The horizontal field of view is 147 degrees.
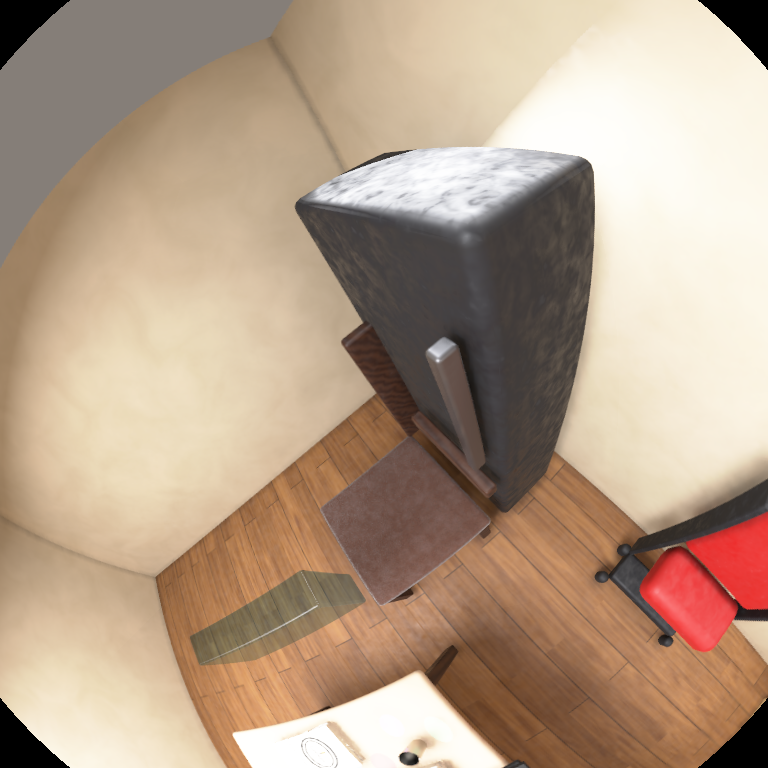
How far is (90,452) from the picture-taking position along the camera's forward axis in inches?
48.07

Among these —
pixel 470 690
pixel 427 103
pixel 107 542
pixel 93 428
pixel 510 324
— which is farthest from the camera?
pixel 107 542

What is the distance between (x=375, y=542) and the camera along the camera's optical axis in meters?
1.285

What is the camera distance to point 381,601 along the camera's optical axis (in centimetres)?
110.1

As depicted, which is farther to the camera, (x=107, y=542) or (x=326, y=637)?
(x=107, y=542)

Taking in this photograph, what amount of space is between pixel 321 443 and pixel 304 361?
0.763 m

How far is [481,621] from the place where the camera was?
1.198 metres

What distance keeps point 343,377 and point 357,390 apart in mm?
196

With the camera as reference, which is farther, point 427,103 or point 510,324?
point 427,103

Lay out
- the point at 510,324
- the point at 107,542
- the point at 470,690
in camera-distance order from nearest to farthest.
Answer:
1. the point at 510,324
2. the point at 470,690
3. the point at 107,542

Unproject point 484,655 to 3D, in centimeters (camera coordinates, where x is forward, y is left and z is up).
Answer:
(106.6, -53.8, -145.3)

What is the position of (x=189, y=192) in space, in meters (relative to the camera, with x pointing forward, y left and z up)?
(0.965, 0.890, 0.876)

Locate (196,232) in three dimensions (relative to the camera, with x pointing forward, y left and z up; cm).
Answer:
(109.5, 88.8, 71.7)

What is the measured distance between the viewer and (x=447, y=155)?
0.512 meters

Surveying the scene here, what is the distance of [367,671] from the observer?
1189 mm

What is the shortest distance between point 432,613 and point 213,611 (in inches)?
72.51

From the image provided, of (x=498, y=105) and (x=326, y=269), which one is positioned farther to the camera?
(x=326, y=269)

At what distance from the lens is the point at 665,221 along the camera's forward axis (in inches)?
14.03

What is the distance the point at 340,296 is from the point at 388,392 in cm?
80.6

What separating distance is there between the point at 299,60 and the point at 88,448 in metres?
2.426

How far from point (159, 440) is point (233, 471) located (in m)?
0.643

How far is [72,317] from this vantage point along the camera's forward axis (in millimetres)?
875

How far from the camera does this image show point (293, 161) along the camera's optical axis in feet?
3.754
